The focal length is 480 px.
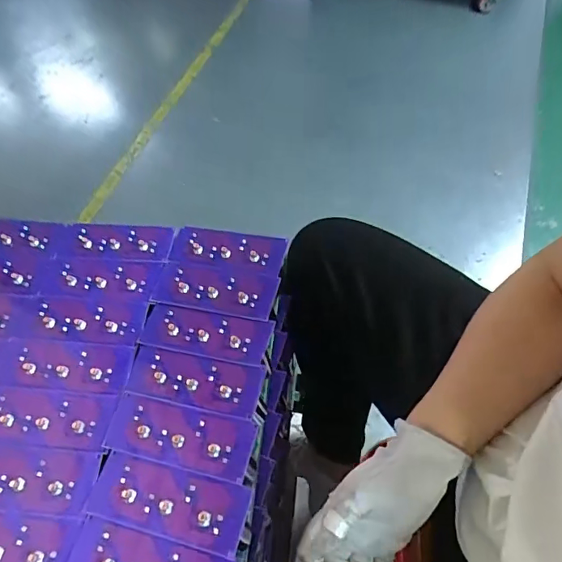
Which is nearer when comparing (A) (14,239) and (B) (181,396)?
(B) (181,396)

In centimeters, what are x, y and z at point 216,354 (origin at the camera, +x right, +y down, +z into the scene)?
(-6.4, 7.3, 47.5)

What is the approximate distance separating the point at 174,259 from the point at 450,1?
5.850 feet

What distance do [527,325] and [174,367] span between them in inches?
12.83

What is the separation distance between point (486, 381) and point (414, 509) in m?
0.120

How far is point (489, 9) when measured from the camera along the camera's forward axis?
215.4 cm

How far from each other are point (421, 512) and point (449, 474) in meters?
0.038

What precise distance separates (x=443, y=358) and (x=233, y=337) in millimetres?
279

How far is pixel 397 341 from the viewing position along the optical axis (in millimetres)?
595

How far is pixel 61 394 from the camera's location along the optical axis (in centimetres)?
46.8

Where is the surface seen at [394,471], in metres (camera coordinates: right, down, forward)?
(0.087, 0.146, 0.365)

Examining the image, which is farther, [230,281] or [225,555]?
[230,281]

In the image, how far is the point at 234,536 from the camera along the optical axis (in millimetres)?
384

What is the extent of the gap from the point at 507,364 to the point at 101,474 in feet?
1.202

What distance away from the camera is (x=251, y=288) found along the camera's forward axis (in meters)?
0.508

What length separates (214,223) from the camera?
2632 mm

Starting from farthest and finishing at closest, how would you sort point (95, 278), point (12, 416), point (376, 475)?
point (95, 278)
point (12, 416)
point (376, 475)

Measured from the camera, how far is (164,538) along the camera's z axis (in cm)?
38.7

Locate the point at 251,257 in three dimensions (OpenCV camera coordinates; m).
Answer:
(-0.033, -0.027, 0.531)

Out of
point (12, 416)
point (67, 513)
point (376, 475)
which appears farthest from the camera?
point (12, 416)

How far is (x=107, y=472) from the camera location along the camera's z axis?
1.394 feet

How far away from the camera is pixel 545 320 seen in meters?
0.390

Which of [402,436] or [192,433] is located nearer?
[402,436]
